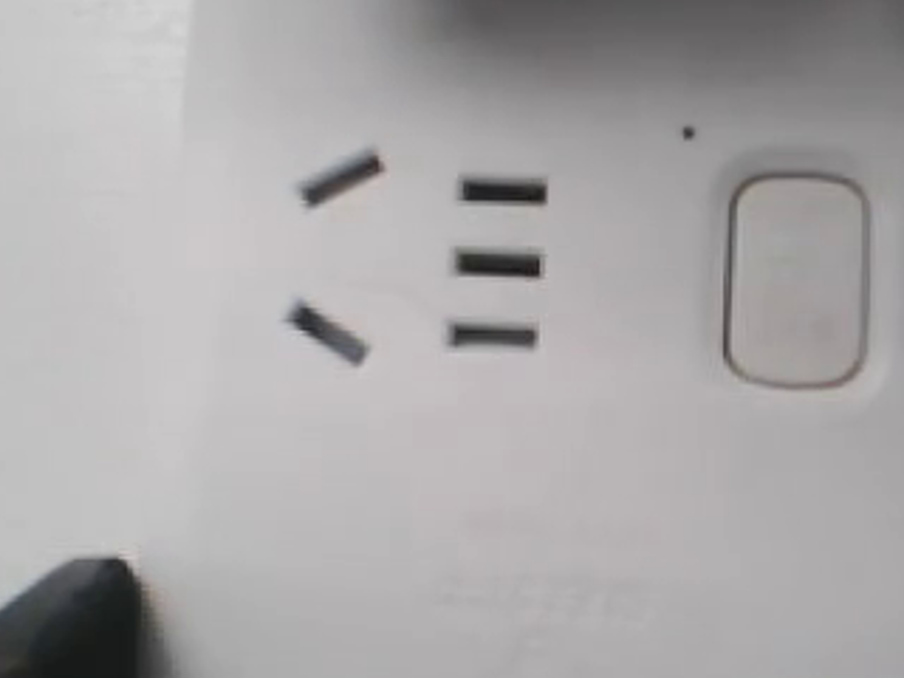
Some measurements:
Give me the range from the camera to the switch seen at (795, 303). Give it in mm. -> The switch seen at (795, 303) sits about 113 mm away.
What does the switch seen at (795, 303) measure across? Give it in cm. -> That'd be about 1.1 cm.
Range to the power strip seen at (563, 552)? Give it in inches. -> Roughly 4.4 in from the viewpoint.
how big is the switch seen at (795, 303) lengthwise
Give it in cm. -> I'd put the switch seen at (795, 303) at 1.7 cm.
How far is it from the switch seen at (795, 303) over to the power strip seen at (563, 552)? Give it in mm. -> 27 mm
